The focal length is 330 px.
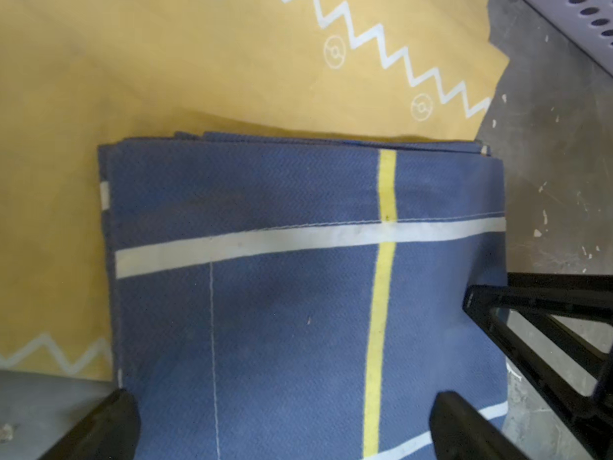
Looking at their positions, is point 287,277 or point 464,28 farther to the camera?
point 464,28

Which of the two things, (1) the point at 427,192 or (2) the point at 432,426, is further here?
(1) the point at 427,192

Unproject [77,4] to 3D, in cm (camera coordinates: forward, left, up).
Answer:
(9.1, 6.8, 6.3)

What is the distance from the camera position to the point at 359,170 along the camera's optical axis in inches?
5.46

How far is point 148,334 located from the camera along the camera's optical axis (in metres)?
0.104

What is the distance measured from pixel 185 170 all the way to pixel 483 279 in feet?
0.587

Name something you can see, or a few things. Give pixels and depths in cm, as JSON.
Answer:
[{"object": "yellow cloth", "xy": [8, 113], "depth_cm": 8.8}]

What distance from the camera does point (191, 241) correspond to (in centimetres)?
10.8

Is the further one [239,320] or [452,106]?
[452,106]

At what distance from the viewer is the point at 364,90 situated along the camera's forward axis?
0.144 metres

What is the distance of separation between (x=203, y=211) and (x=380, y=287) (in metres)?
0.086

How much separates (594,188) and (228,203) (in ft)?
1.051

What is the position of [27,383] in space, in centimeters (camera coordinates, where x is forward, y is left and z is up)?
(10.5, 9.3, -4.8)

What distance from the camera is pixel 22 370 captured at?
0.313 feet

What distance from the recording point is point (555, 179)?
261mm

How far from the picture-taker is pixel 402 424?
0.175 m

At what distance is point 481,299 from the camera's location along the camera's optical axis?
190 millimetres

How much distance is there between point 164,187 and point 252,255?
0.123 feet
